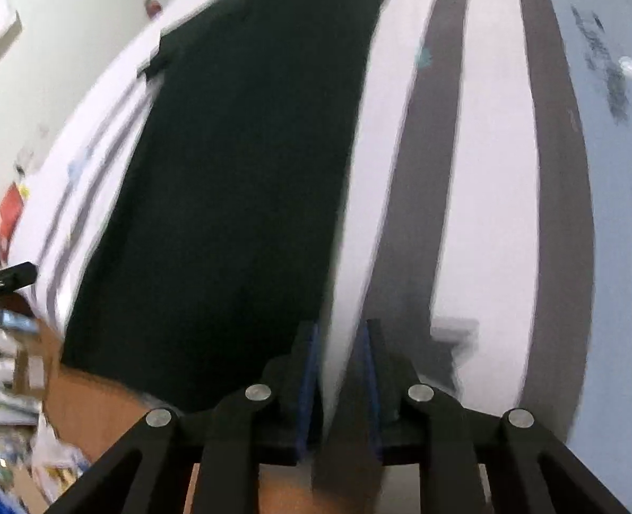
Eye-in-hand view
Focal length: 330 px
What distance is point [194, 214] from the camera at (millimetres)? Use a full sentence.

The depth of point [194, 214] is 249 mm.

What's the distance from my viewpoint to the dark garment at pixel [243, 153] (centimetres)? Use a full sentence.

The range from the camera to the dark garment at pixel [243, 153] is 25.5 cm.

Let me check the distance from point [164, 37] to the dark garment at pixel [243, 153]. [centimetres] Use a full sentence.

Taking depth into account, point [164, 37] and the dark garment at pixel [243, 153] are 47.9 cm apart.

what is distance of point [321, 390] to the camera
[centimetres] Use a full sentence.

Along the camera's viewing axis, point [321, 390] is 17.4 cm out.

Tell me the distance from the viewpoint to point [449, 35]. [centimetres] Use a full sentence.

Looking through the camera, point [449, 35] is about 23.9 cm away.

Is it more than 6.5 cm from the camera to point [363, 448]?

Yes

